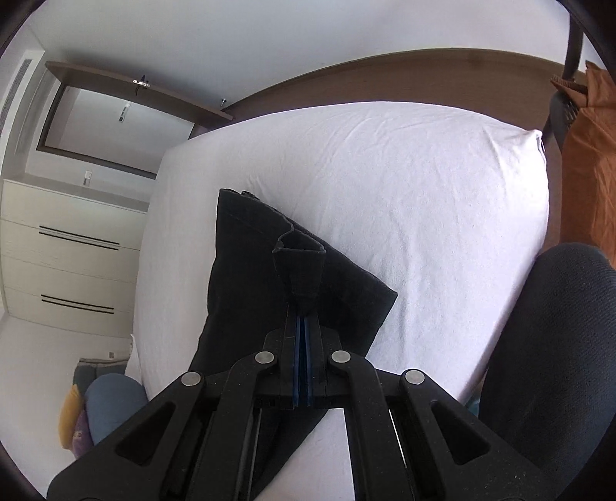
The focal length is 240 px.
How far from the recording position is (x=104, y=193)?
2.27m

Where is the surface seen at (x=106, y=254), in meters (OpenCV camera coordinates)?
(-2.358, 0.054, 2.173)

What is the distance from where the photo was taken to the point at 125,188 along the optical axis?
8.507ft

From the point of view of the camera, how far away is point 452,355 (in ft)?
0.50

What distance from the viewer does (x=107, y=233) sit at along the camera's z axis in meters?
2.13

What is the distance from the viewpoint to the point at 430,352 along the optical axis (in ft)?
0.54

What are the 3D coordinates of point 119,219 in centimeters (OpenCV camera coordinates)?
(-220.8, -36.6, 225.5)

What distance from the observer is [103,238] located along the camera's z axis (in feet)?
6.91

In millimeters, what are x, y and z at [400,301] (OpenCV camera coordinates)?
(87, 45, 191)

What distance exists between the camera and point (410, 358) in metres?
0.17

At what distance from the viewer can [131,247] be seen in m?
2.38

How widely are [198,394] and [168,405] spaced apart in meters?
0.01

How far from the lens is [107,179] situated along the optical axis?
239.3cm
